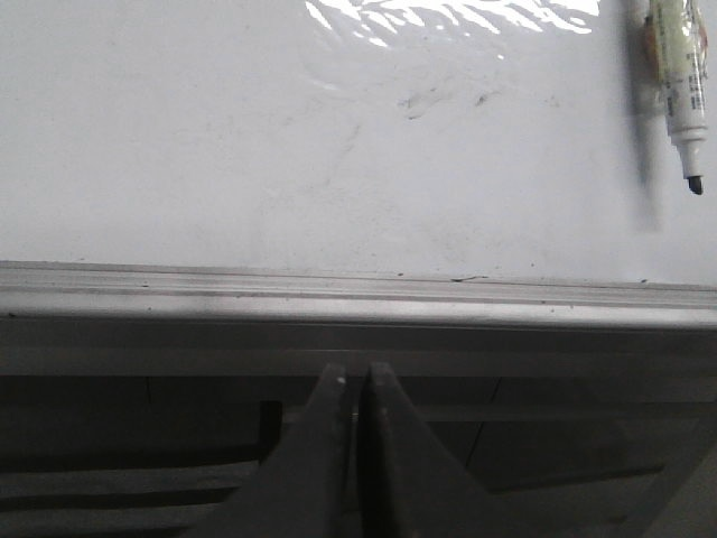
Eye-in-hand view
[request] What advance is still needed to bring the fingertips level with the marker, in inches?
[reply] Moving straight along its axis, the tool tip reaches the level of the marker after 6.4 inches.
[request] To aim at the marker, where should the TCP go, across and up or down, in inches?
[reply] The planar move that aligns the end effector with the marker is 5.7 inches right and 2.8 inches up.
